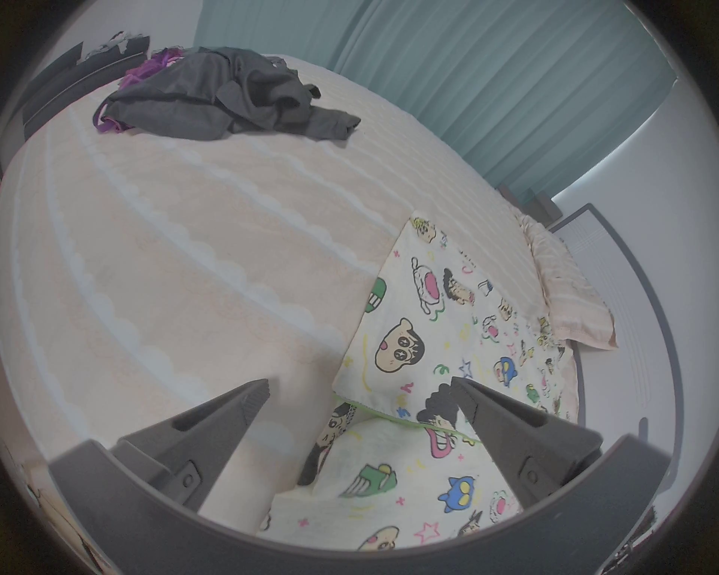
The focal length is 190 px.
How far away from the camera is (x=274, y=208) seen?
0.162m

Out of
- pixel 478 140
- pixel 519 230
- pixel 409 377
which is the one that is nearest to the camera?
pixel 409 377

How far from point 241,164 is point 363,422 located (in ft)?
0.859

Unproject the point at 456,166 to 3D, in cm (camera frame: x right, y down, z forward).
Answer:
(37.8, -46.9, 62.6)

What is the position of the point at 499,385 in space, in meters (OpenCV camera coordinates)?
(0.173, 0.120, 0.189)

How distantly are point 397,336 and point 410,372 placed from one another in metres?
0.032

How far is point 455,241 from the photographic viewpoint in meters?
0.294

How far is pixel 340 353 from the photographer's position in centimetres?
13.6

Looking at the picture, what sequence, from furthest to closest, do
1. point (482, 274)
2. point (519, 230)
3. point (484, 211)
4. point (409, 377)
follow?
point (519, 230)
point (484, 211)
point (482, 274)
point (409, 377)

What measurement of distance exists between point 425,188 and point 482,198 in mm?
399

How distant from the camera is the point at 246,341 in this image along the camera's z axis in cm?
11.2

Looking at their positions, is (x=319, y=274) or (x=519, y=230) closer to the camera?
(x=319, y=274)

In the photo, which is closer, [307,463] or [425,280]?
[307,463]

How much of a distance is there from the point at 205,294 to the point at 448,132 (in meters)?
1.516

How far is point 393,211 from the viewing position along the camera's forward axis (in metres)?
0.245

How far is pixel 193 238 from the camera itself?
0.117 m

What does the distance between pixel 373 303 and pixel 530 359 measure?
333 millimetres

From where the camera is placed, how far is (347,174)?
0.778 ft

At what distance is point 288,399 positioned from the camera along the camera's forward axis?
0.355 ft

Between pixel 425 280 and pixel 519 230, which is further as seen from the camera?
pixel 519 230

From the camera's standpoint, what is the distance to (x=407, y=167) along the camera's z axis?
0.349 meters

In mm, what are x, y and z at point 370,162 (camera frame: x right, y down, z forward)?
(20, -205, 284)

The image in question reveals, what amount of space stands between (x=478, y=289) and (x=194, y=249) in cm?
31.9
